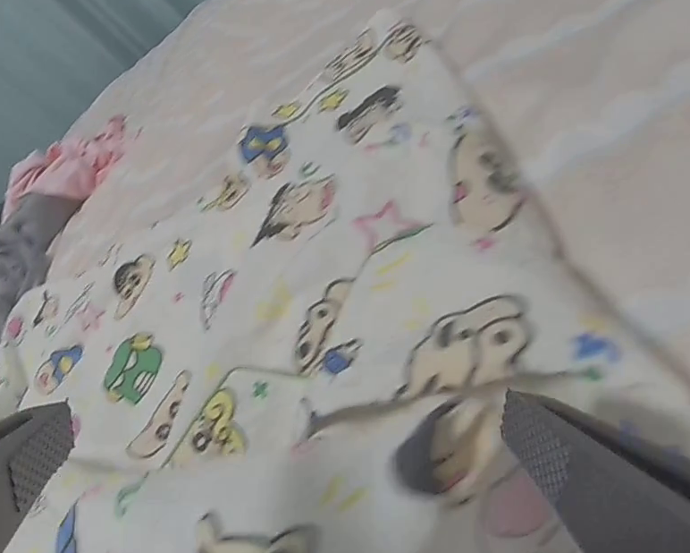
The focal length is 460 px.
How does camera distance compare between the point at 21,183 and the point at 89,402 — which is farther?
the point at 21,183

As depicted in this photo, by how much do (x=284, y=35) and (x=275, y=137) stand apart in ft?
0.743

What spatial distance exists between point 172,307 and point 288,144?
0.443 ft

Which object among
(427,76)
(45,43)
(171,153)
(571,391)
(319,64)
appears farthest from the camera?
(45,43)

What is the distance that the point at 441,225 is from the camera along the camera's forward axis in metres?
0.174

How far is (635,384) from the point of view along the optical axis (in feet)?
0.348

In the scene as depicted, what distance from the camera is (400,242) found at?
0.589ft

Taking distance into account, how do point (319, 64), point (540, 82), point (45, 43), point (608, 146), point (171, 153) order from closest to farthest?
point (608, 146) < point (540, 82) < point (319, 64) < point (171, 153) < point (45, 43)

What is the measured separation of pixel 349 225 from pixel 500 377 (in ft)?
0.352

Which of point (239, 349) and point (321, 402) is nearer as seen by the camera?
point (321, 402)

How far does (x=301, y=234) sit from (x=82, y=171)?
0.535 meters

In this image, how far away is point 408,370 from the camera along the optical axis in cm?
14.2

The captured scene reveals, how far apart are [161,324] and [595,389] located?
0.846 feet

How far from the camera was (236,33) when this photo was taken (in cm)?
61.5

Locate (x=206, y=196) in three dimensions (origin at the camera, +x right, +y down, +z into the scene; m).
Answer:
(-0.104, -0.058, 0.335)

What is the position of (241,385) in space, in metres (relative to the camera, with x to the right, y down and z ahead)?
(-0.044, 0.048, 0.201)

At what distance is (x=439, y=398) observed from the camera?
0.425 feet

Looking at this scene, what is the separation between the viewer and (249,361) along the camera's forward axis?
0.210 meters

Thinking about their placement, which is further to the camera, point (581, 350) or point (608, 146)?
point (608, 146)

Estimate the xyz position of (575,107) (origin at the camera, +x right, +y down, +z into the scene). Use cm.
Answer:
(9.9, -6.6, 17.9)

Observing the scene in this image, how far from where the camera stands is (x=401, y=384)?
0.465 feet

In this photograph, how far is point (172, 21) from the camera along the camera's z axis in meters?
1.437

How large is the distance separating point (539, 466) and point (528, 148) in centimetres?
13.7
